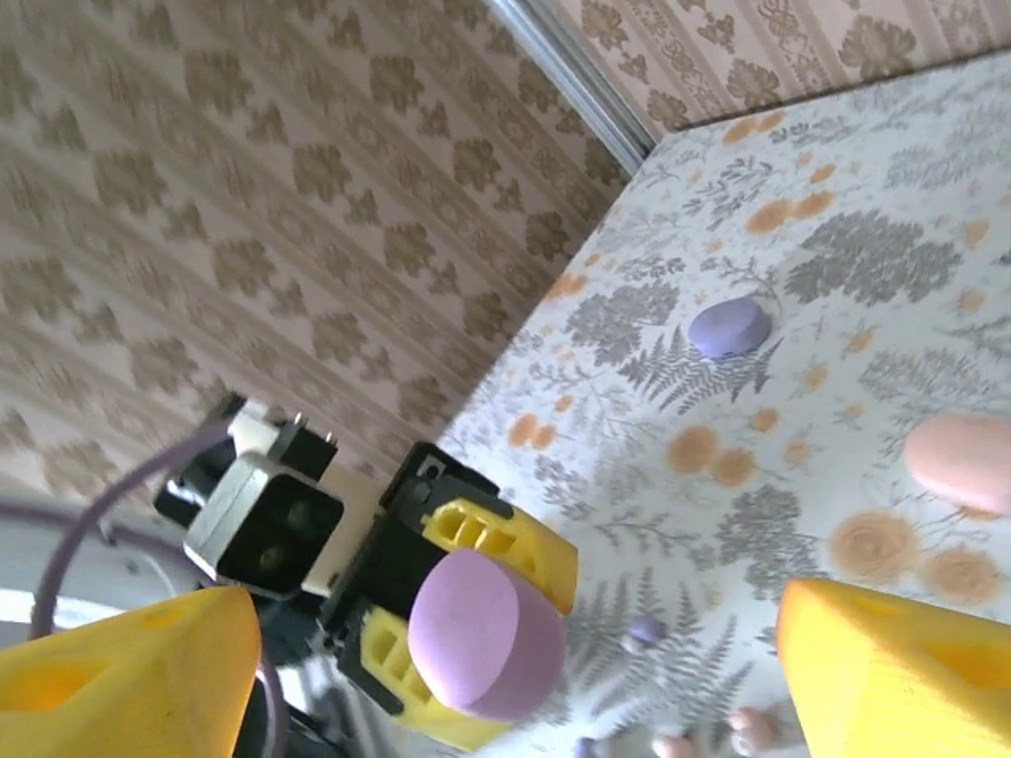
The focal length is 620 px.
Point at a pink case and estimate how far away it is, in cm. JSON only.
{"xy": [956, 454], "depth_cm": 29.3}
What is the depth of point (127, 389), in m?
0.67
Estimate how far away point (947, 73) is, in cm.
49.4
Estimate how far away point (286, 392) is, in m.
0.75
